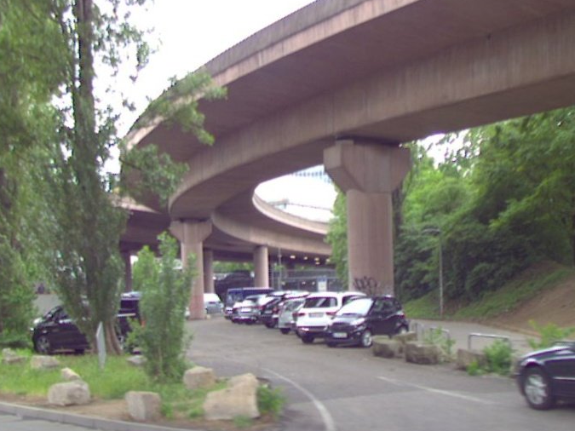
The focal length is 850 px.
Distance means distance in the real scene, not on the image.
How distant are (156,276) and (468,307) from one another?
28.8 metres

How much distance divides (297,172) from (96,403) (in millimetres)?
33909

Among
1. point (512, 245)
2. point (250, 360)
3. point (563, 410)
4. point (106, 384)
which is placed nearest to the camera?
point (563, 410)

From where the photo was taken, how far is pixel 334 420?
12.0 metres

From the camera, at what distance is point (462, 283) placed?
45468 millimetres

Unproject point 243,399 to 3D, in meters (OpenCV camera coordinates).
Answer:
(-0.67, 2.68, 12.54)

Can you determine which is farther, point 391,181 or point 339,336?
point 391,181

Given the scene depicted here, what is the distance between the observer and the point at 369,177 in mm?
38323

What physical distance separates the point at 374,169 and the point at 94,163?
19.2 metres

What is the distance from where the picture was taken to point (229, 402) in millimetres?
12631

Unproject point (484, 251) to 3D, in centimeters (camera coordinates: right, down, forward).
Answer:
(985, 186, 4384)

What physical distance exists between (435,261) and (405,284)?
4.83 metres

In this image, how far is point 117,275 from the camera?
21.5 m

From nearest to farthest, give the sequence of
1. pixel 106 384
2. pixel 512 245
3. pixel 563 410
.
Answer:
pixel 563 410 → pixel 106 384 → pixel 512 245

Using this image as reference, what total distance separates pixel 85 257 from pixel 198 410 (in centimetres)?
916

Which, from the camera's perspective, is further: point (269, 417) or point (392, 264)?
point (392, 264)

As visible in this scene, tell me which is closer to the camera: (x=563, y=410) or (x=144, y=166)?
(x=563, y=410)

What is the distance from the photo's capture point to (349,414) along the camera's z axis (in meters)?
12.5

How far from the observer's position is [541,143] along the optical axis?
44791mm

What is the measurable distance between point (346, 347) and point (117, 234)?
8923mm

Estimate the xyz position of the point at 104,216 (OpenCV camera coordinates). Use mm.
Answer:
(-4576, 29, 21080)

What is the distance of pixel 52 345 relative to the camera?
91.2 feet

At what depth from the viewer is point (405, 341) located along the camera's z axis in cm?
2483
